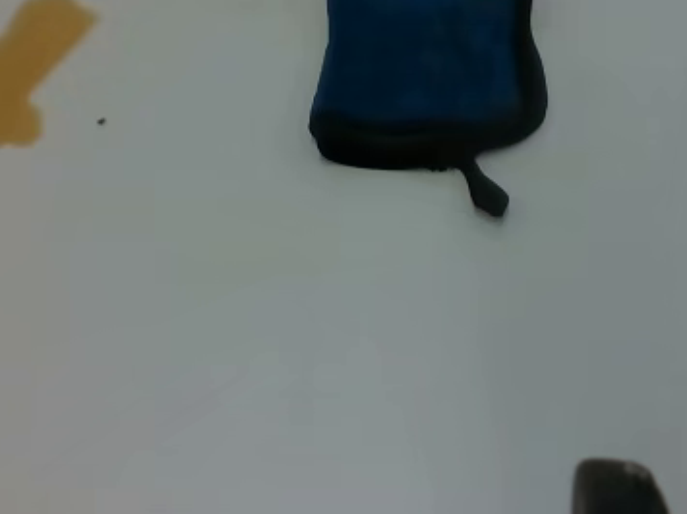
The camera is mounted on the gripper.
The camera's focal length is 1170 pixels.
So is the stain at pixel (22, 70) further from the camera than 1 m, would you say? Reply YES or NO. NO
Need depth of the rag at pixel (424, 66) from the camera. about 0.588 m
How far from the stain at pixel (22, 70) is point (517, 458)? about 0.328 m
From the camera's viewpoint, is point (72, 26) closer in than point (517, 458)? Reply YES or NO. NO
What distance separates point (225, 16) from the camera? about 0.631 m
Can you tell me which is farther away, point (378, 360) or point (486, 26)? point (486, 26)
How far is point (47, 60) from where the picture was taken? about 0.623 m
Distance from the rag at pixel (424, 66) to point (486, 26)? about 0.042 m
